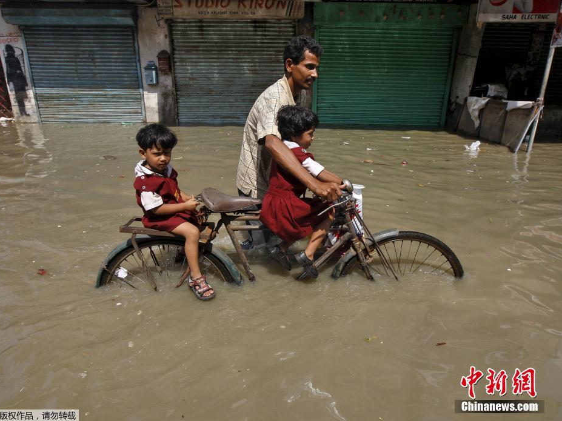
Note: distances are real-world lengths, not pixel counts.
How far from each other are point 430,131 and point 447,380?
8.72 m

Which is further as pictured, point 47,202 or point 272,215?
point 47,202

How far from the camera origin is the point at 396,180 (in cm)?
575

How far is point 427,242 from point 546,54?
9507 mm

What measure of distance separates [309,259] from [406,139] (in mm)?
6814

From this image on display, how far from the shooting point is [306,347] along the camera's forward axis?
2473 millimetres

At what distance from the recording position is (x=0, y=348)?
244cm

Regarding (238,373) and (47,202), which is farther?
(47,202)

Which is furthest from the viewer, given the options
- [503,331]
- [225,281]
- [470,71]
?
[470,71]

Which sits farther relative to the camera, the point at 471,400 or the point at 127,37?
the point at 127,37

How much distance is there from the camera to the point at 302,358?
2.38 metres

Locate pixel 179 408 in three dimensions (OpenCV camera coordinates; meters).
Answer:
(-0.53, 1.04, 2.04)

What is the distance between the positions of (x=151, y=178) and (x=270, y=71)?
28.1 feet

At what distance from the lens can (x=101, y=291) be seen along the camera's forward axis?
302 cm

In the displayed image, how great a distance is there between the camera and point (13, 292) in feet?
9.95

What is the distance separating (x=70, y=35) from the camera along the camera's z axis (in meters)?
10.2

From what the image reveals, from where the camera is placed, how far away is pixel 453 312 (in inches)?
110

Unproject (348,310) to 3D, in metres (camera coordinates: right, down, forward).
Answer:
(0.49, 0.73, 2.82)

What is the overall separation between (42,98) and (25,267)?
9.22 metres

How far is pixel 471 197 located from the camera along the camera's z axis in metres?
5.00

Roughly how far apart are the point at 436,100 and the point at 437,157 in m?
3.96

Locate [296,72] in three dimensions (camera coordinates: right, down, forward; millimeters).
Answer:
(111, -1011, 2859)

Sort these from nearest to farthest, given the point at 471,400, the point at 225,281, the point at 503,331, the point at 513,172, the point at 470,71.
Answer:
the point at 471,400 → the point at 503,331 → the point at 225,281 → the point at 513,172 → the point at 470,71
